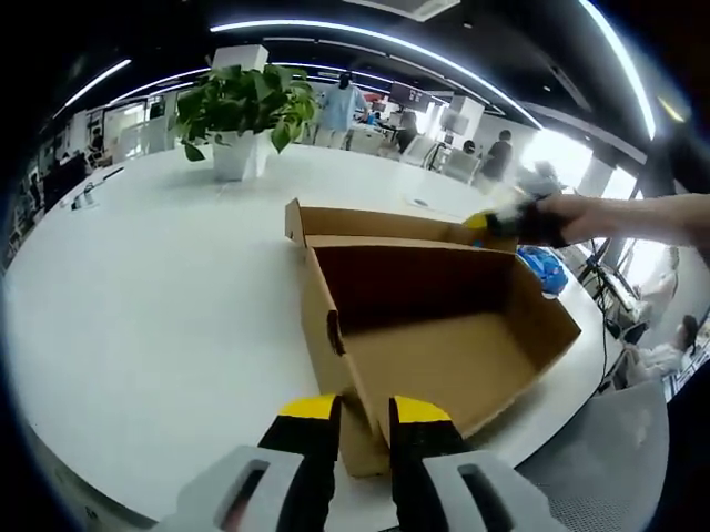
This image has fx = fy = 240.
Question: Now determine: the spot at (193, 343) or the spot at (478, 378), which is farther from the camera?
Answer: the spot at (478, 378)

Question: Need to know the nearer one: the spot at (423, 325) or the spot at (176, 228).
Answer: The spot at (423, 325) is the nearer one.

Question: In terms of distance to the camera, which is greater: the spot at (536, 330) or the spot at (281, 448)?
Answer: My answer is the spot at (536, 330).

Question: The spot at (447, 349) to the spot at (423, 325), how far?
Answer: Straight line: 3.7 centimetres.

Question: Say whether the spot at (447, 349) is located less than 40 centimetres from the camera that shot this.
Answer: Yes.

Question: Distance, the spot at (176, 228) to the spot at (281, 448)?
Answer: That's roughly 38.7 centimetres.

